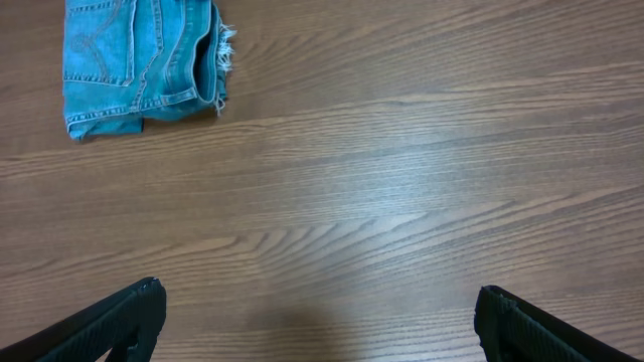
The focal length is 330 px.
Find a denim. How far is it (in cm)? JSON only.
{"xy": [148, 50], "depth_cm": 44.1}
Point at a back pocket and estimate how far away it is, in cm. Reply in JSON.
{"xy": [99, 36], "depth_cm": 45.3}
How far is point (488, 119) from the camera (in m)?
0.434
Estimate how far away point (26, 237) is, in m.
0.469
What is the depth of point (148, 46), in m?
0.441
